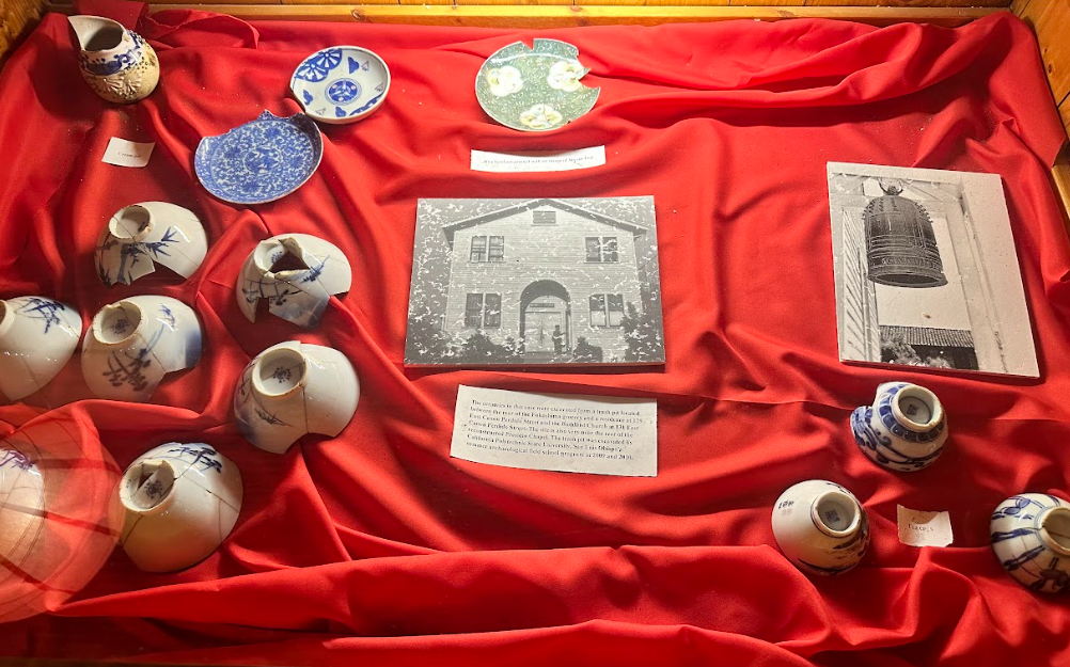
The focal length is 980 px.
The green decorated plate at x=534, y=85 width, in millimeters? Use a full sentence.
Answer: The green decorated plate at x=534, y=85 measures 145mm across.
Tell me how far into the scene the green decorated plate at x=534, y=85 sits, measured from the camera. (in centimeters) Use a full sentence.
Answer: The distance between the lens and the green decorated plate at x=534, y=85 is 113.5cm.
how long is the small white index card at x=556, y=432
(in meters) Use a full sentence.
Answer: At its longest, the small white index card at x=556, y=432 measures roughly 0.190m.
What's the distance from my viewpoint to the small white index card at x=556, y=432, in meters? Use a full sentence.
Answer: From the lens, the small white index card at x=556, y=432 is about 0.912m away.
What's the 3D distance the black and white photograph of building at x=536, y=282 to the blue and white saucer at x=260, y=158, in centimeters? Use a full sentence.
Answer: In the real scene, the black and white photograph of building at x=536, y=282 and the blue and white saucer at x=260, y=158 are separated by 34.4cm, point to point.
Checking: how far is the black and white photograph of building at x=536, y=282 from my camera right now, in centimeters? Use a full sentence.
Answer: In camera coordinates, the black and white photograph of building at x=536, y=282 has a depth of 99.5cm.
